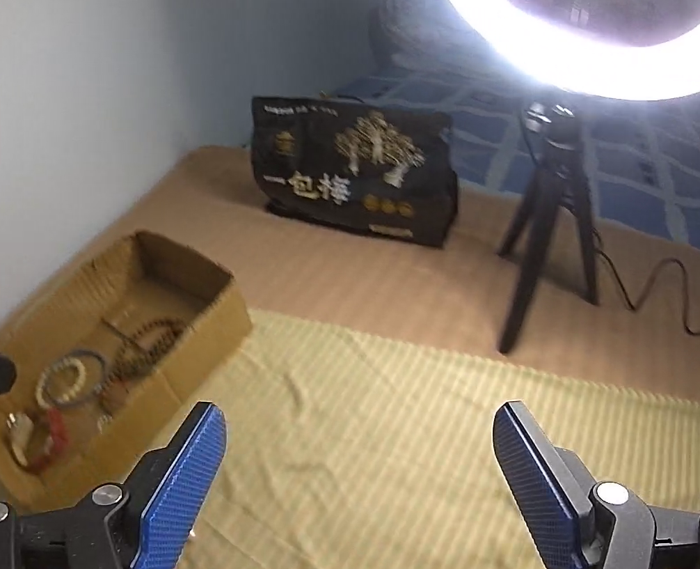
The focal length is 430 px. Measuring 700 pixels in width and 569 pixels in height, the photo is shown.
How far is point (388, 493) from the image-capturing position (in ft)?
0.855

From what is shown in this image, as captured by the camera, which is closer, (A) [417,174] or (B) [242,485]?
(B) [242,485]

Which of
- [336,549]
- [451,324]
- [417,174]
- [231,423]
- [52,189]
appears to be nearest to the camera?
[336,549]

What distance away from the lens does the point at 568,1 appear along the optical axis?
8.00 inches

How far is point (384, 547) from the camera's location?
0.233 metres

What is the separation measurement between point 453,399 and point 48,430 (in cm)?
35.2

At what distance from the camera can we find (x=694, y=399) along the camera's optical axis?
0.270 metres

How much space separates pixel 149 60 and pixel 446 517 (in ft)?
2.181

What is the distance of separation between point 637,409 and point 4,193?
70.7 centimetres

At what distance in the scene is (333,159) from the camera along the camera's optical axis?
445 millimetres

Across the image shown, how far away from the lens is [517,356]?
33.9 cm

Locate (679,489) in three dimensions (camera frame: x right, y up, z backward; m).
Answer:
(0.241, -0.149, -0.217)

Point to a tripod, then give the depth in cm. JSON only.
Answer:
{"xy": [550, 221], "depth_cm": 30.2}

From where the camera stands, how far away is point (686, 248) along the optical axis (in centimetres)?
41.2

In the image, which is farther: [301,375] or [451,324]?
[451,324]

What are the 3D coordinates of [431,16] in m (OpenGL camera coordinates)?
(0.198, 0.664, -0.896)

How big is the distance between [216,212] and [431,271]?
29.6 centimetres

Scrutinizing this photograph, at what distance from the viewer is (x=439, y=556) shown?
0.734 ft
